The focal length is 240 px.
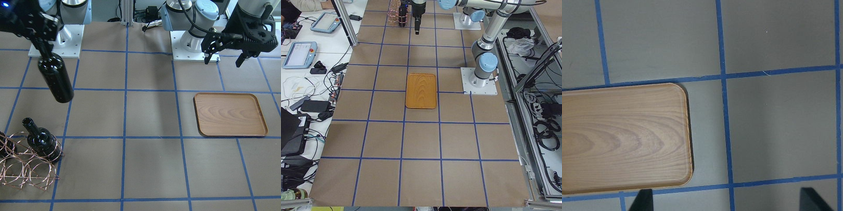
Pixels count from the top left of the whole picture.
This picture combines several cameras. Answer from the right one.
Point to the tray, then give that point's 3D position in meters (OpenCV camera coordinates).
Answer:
(617, 138), at (-0.183, 0.070, 0.519)

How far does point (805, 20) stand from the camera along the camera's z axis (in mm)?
497

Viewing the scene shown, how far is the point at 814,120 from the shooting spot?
0.519 meters

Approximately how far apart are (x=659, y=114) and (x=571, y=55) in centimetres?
21.9

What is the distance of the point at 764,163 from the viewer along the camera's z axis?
1.735 feet

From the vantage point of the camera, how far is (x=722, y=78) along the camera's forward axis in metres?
0.509

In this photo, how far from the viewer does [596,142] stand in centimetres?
51.9

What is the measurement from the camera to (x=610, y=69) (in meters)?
0.505

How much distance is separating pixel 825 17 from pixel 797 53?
0.090 m

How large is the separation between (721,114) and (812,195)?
0.386 m

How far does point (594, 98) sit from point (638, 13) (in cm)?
19.8

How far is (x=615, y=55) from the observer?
50.2cm

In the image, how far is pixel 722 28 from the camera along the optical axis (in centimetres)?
49.8

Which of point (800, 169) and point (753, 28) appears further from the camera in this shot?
point (800, 169)

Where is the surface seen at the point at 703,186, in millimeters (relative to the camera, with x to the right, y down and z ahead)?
(3, 179, 533)

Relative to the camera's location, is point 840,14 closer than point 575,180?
Yes

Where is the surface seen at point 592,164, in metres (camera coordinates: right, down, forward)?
(-0.238, 0.129, 0.525)

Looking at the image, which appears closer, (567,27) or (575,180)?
(567,27)
